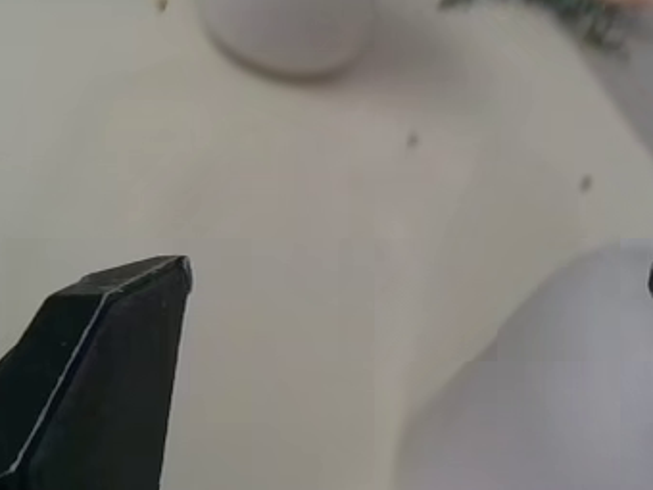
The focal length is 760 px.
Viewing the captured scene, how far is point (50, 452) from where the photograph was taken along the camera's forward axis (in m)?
0.063

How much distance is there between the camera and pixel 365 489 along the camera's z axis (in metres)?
0.265

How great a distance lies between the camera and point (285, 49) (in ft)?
1.071

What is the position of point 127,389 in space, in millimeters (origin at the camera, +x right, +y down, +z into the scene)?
(-20, 15, 79)

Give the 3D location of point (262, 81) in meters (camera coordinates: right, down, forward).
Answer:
(-0.030, -0.077, 0.357)

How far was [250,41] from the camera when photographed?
0.328 m

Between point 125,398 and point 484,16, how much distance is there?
1.308 ft

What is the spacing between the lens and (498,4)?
0.439 metres

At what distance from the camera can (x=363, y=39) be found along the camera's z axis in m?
0.342

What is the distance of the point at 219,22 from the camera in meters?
0.332

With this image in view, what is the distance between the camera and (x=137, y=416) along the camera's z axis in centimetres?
8.2

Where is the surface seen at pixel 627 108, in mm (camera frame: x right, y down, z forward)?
(176, -80, 430)

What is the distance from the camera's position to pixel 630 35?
1.532 feet
